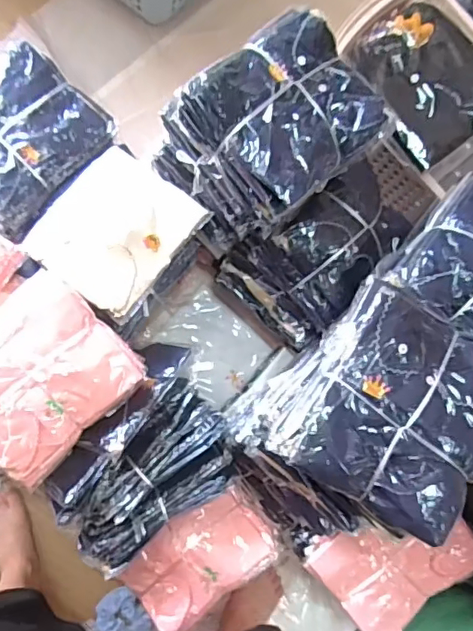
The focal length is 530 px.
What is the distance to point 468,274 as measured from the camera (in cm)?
83.5

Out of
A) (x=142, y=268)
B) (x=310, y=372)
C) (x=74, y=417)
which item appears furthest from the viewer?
(x=142, y=268)

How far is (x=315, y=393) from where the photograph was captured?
2.271 feet

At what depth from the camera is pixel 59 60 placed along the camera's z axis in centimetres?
122.6

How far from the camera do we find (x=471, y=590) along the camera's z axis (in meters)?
1.09

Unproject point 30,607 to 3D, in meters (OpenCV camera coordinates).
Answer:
(-0.323, 0.458, 0.775)

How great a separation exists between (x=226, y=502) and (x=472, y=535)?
472mm

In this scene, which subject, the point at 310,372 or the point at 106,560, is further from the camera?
the point at 106,560

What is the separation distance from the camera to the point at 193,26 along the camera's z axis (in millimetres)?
1295

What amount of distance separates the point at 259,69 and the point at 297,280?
1.113ft

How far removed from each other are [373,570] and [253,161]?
752 mm

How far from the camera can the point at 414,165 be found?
1.05 m

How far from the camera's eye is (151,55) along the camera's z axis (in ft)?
4.14

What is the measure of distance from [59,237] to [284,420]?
0.54 metres

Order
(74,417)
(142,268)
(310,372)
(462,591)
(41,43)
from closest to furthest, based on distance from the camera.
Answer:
(310,372) < (74,417) < (142,268) < (462,591) < (41,43)

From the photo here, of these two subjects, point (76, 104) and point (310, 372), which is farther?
point (76, 104)

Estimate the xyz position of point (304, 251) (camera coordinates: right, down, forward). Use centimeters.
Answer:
(11.7, -10.8, 95.9)

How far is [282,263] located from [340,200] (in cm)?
14.9

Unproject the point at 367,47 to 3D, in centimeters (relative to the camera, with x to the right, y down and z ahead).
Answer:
(23.5, -48.4, 105.3)

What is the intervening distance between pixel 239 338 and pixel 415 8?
2.329 ft

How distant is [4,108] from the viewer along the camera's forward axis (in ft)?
3.21

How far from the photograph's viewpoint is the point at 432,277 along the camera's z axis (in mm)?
824

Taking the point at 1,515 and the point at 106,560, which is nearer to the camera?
the point at 106,560
